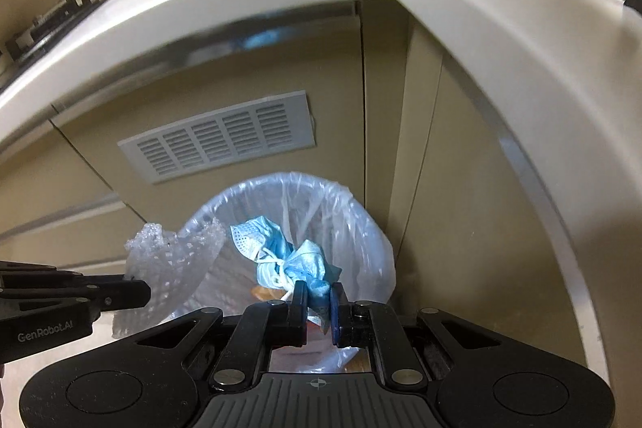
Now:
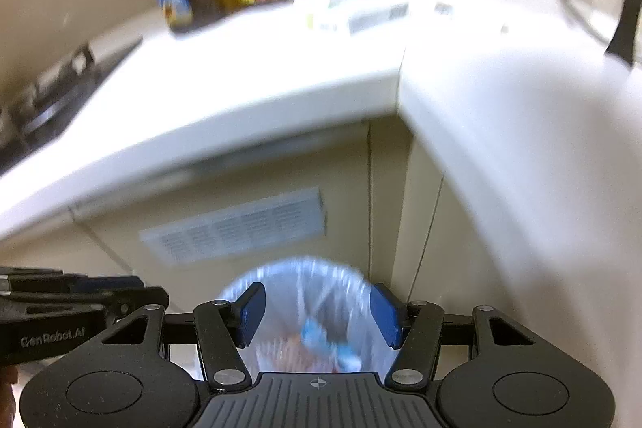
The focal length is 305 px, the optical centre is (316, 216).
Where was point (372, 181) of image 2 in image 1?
[366, 85]
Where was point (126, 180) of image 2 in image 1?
[103, 70]
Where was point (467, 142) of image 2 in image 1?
out of view
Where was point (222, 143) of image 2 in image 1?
[201, 23]
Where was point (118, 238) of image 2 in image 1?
[97, 147]
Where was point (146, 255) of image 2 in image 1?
[125, 167]
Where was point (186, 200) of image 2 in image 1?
[165, 98]
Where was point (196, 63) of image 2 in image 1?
out of view
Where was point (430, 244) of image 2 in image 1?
[429, 153]
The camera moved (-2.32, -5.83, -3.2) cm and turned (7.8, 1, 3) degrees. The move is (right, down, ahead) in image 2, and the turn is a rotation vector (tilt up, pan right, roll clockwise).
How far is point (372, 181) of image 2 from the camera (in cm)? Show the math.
In image 1: (366, 85)
Lens distortion: too large to triangulate
Depth ≈ 34.1 cm
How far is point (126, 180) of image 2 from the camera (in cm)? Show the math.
In image 1: (103, 70)
Lens distortion: too large to triangulate
Depth ≈ 24.1 cm
